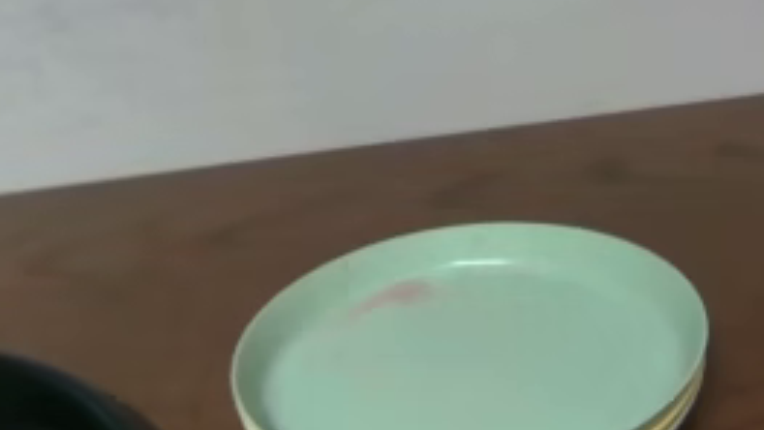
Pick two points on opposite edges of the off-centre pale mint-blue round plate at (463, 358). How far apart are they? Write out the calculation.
True size ≈ 18.3 cm
Opposite edges: (236, 358), (701, 358)
Apparent size = 701 - 236 = 465 px
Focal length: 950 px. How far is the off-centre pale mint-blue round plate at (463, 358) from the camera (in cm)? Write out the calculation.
Depth = focal length · true size / apparent size = 950 · 18.3 / 465 = 37.4 cm
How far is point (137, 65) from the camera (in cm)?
59.1
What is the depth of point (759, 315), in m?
0.403
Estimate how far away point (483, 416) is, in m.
0.366
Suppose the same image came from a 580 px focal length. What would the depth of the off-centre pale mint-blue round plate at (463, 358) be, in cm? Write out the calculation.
Depth = focal length · true size / apparent size = 580 · 18.3 / 465 = 22.8 cm
